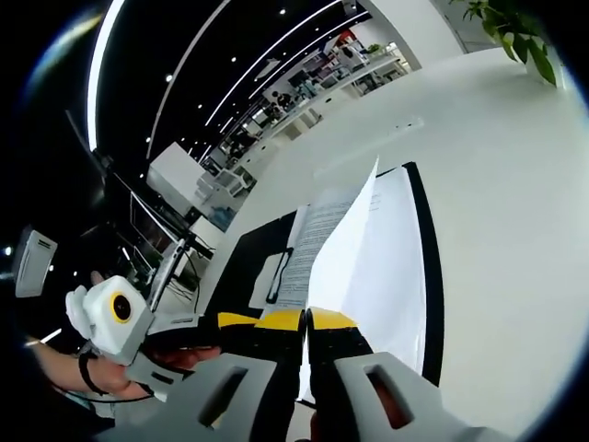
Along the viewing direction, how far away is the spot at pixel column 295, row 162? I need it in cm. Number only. 68.8
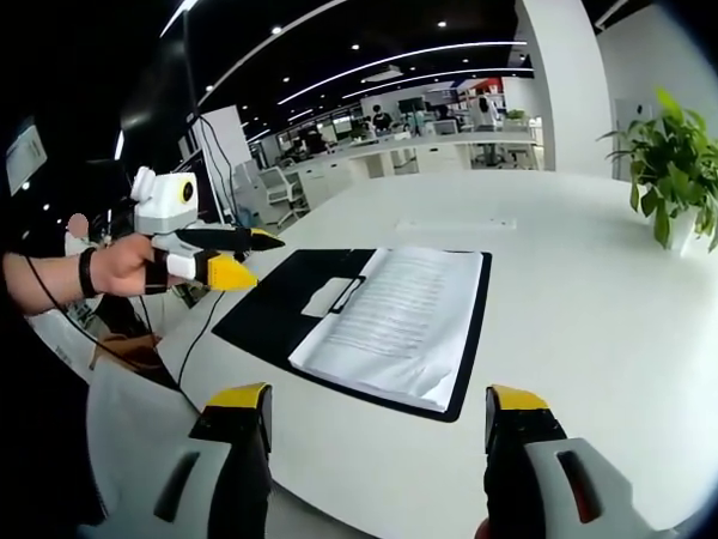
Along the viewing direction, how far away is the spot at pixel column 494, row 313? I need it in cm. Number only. 30.2
